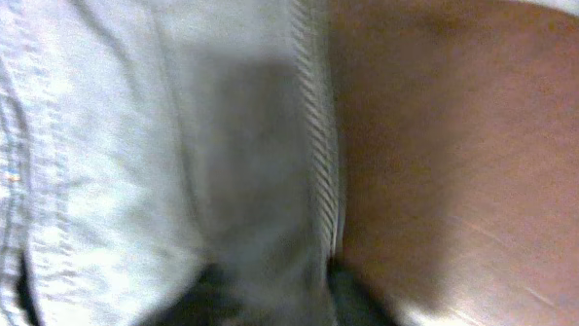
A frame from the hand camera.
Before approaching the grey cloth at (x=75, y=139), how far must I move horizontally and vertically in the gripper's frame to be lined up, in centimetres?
8.0 to the left; 3.0 up
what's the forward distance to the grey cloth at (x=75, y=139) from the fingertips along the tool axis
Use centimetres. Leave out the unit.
4.8
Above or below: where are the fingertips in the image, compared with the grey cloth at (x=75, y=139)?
below
